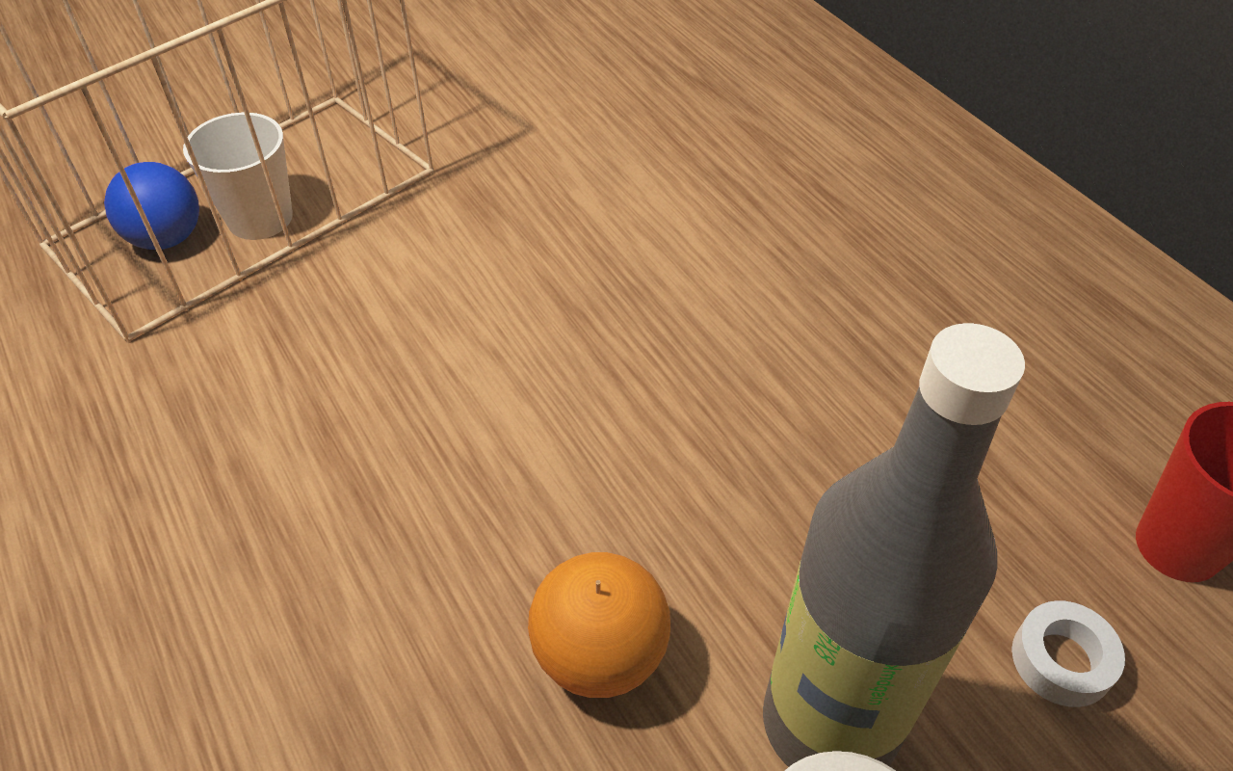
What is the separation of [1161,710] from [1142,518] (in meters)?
0.117

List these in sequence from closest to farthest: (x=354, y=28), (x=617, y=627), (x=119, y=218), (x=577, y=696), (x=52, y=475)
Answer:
1. (x=617, y=627)
2. (x=577, y=696)
3. (x=52, y=475)
4. (x=119, y=218)
5. (x=354, y=28)

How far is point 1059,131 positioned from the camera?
1.066m

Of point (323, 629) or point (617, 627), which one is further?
point (323, 629)

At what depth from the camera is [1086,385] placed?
72.0 centimetres

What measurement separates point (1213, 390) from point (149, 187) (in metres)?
0.777

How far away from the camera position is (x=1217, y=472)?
0.617 meters

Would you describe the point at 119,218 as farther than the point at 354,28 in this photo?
No

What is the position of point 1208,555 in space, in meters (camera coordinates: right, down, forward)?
(0.340, 0.098, 0.591)

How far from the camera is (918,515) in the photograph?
379 mm

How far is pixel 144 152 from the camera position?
2.919 ft

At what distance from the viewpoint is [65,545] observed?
2.098 ft

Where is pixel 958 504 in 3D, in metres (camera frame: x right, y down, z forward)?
(0.125, 0.044, 0.377)

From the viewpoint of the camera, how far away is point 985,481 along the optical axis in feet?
2.192

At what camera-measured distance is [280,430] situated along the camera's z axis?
27.42 inches

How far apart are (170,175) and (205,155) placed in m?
0.034

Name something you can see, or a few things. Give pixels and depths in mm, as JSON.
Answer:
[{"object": "ball", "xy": [158, 202], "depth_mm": 765}]

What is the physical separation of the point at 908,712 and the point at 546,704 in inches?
7.92
